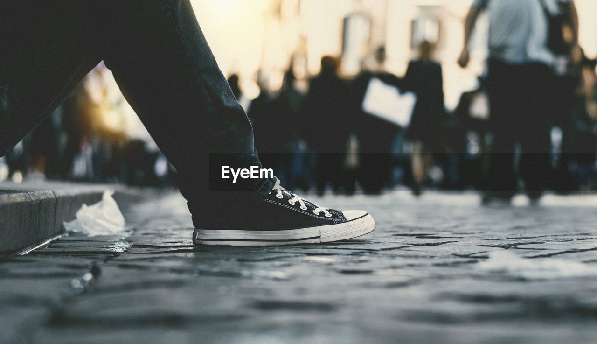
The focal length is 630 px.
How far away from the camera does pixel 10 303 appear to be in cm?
112

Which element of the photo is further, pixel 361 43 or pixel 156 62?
pixel 361 43

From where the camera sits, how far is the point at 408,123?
8.37 meters

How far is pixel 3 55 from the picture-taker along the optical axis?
1.88m

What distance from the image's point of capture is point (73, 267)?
1.54 meters

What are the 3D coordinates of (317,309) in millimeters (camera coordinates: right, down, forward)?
(34, 247, 1138)

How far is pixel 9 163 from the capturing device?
28.3 feet

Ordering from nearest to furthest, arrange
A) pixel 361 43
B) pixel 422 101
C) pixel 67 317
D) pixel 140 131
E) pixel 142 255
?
pixel 67 317 → pixel 142 255 → pixel 422 101 → pixel 140 131 → pixel 361 43

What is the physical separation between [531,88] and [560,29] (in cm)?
94

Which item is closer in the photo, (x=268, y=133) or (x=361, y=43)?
(x=268, y=133)

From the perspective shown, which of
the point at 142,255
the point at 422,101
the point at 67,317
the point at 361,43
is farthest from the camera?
the point at 361,43

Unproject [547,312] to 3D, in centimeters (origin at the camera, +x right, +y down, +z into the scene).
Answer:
(44, 25, 113)

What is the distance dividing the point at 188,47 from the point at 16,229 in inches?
29.8

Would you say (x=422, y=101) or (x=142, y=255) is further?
(x=422, y=101)

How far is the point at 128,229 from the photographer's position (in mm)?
2996

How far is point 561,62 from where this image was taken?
6.90 m

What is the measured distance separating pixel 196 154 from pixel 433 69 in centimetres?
679

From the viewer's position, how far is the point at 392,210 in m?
4.92

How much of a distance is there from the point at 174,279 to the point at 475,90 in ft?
25.0

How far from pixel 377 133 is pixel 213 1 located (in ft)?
14.8

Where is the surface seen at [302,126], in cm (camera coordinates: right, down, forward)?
(6, -66, 911)

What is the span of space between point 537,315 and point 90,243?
5.35ft

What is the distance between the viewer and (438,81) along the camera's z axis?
8.34 metres
